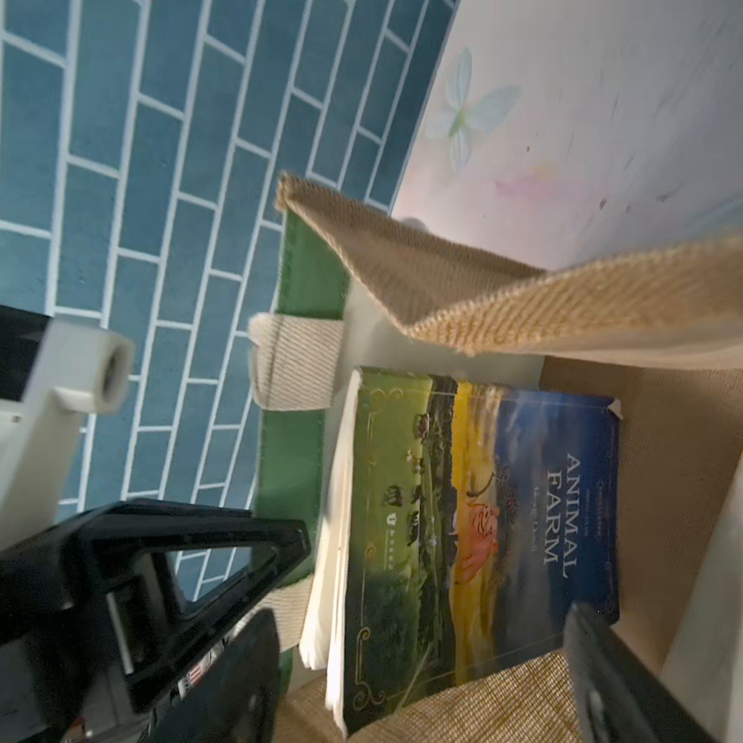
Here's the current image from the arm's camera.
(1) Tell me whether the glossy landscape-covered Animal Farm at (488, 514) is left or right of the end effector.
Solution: right
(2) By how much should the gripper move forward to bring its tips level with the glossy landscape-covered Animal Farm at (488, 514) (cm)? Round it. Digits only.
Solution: 10
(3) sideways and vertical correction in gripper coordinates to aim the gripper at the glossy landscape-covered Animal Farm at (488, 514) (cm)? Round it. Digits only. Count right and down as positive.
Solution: 4, 6
